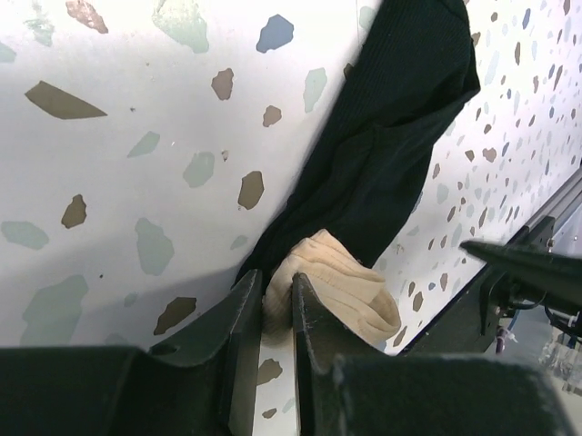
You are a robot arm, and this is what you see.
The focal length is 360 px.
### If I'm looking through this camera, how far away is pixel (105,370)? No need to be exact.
Close to 3 centimeters.

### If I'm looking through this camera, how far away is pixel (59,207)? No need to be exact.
Close to 10 centimeters.

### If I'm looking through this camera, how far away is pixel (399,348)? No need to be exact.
Close to 28 centimeters.

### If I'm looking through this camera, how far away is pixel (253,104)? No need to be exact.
Close to 14 centimeters.

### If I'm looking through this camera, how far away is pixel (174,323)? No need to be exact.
Close to 14 centimeters.

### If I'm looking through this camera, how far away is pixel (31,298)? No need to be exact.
Close to 10 centimeters.

